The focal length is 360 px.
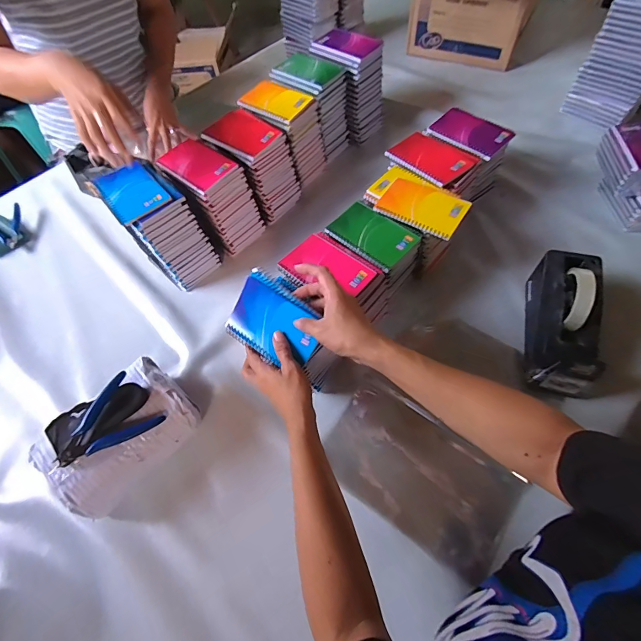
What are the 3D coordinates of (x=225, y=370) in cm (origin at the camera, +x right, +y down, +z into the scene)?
(-15.8, 8.3, 60.6)

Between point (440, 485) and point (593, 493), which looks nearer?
point (593, 493)

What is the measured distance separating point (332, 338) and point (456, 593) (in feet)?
1.103

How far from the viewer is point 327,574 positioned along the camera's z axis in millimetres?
339

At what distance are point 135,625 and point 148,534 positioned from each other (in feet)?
0.323

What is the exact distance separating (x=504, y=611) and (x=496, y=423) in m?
0.142

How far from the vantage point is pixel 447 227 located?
551 mm

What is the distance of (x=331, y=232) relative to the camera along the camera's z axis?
1.904ft

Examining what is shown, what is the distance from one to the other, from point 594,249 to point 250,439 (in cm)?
65.6

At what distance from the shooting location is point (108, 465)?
450mm

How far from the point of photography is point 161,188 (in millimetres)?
585

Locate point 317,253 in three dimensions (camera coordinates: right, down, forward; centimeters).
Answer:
(-0.5, -10.2, 56.1)

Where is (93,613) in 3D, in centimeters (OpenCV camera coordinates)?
(-28.3, 36.6, 45.6)

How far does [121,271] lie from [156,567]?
0.520 meters

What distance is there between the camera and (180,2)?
1.958 m

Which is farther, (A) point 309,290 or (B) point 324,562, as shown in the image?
(A) point 309,290

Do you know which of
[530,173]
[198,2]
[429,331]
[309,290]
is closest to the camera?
[309,290]

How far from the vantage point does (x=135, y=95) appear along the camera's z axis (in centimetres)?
83.7

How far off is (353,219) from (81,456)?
19.74 inches

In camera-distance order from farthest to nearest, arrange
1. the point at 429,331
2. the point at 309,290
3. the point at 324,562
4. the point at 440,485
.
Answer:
the point at 429,331
the point at 440,485
the point at 309,290
the point at 324,562

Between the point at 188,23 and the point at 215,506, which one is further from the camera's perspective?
the point at 188,23

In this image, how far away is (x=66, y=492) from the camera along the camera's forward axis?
0.435 m

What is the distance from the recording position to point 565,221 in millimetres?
686
